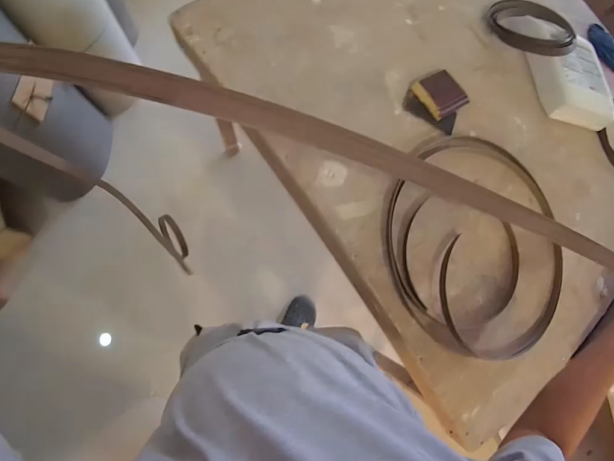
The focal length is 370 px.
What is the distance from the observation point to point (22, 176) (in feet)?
3.569

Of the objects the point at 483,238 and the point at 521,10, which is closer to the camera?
the point at 483,238

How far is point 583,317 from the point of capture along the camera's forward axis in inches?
23.15

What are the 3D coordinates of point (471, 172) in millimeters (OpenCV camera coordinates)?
(308, -110, 642)

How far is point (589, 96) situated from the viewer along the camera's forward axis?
0.624 m

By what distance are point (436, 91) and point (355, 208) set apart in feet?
0.926

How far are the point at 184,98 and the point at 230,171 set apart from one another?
119.2 centimetres

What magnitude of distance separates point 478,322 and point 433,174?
0.407 m

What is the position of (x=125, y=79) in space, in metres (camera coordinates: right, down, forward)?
(-0.114, -0.100, 0.204)

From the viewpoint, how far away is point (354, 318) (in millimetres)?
1382

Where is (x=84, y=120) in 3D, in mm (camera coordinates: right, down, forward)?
(-760, -400, 1082)

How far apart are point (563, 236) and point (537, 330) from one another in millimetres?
347

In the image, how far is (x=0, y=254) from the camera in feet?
3.671

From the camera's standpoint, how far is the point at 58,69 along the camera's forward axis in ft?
0.600

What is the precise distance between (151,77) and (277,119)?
0.092 metres

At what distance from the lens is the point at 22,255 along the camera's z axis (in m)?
1.151

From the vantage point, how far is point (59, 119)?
934mm

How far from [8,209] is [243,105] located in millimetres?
1407

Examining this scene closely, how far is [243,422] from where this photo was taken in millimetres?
270
